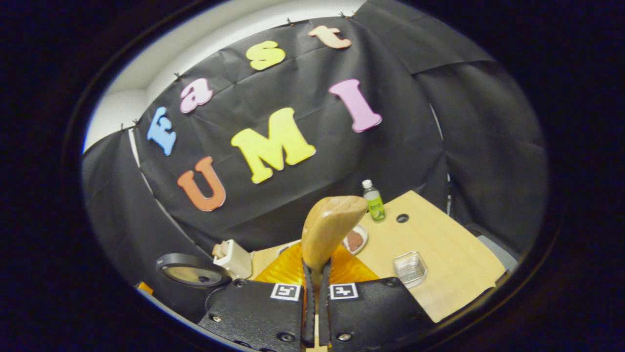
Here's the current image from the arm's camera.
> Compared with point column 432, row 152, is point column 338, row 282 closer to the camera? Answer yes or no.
yes
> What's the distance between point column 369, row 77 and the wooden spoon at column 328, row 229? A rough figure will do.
91 cm
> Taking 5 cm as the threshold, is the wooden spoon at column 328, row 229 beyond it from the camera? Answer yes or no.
yes
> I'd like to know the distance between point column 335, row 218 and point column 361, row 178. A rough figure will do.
74 cm
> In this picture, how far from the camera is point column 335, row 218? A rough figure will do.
8 cm
